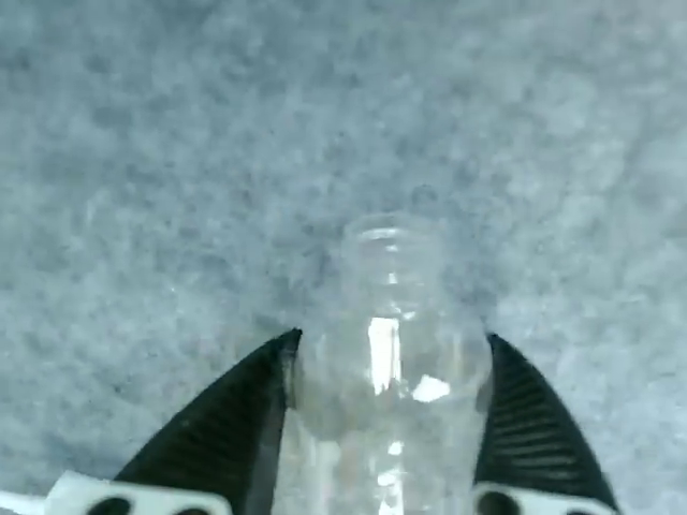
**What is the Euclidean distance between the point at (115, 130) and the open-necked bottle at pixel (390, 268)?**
approx 67 mm

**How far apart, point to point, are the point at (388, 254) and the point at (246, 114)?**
That's roughly 43 mm.

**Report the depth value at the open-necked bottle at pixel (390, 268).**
109 mm or so.

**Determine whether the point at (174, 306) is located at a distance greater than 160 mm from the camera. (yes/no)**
no

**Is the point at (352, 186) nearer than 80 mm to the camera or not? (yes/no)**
no

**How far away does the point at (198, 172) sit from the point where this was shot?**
The camera is 107 mm from the point at (198, 172).

